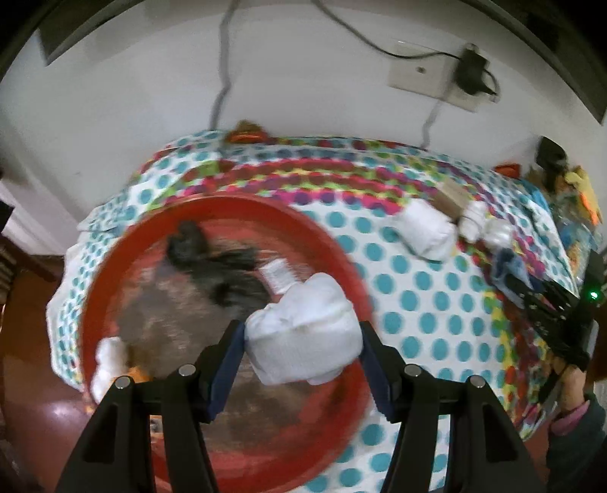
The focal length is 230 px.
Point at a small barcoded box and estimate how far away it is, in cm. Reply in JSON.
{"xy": [277, 273], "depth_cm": 21.6}
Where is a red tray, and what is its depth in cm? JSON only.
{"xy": [114, 266], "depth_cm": 22.5}
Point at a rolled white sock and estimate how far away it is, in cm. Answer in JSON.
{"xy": [304, 334], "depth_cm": 10.1}
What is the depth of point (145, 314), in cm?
22.3
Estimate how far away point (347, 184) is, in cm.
31.1
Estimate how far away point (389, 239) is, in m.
0.27
